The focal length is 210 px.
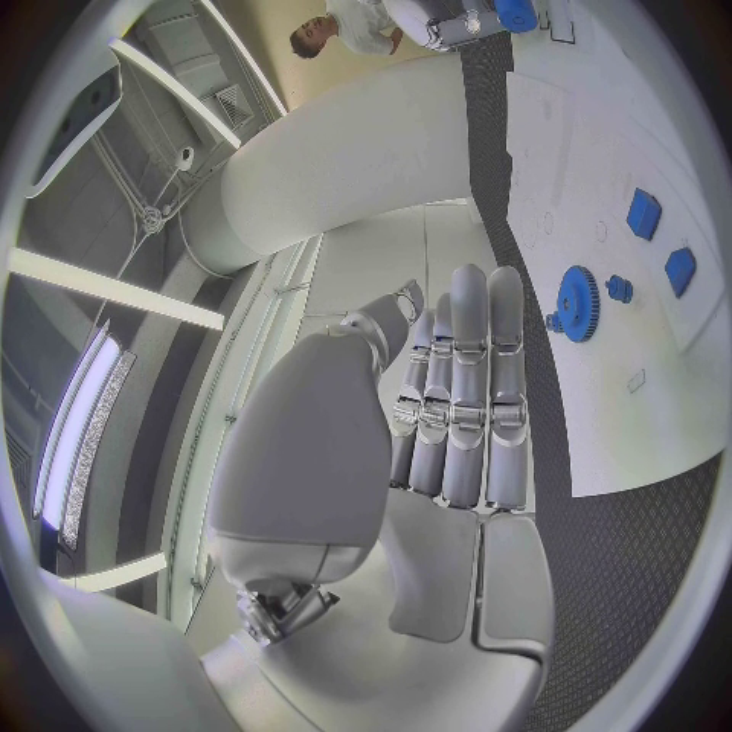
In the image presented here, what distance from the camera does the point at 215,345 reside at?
1.24m

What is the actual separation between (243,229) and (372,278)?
91.9cm

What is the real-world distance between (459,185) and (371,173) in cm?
40.4

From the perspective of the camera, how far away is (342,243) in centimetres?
140.8

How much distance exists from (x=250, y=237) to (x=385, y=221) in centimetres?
93.4

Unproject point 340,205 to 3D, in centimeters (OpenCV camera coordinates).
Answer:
(-14.7, -66.4, 92.8)

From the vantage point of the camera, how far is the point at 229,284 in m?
1.52

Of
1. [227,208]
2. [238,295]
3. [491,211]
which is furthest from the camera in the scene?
[238,295]

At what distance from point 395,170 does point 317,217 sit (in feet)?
1.57

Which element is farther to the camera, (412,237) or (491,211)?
(412,237)

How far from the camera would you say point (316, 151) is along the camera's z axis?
727 mm

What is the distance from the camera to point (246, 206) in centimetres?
99.0

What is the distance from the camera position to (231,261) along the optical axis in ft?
4.36

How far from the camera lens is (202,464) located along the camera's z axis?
1152mm

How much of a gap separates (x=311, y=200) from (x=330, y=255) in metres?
0.48

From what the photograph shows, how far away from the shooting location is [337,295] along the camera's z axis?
1.26 meters

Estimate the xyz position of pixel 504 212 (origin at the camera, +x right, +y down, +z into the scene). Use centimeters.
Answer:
(26.0, -24.2, 31.2)

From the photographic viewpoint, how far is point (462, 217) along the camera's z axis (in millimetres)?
1141

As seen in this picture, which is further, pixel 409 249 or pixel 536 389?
pixel 409 249

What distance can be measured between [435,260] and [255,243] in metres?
1.18

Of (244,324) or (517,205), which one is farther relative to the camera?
(244,324)

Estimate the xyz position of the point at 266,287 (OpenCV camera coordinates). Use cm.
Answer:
(-91.7, -57.3, 165.4)

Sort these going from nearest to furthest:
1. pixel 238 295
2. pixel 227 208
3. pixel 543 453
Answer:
pixel 543 453
pixel 227 208
pixel 238 295
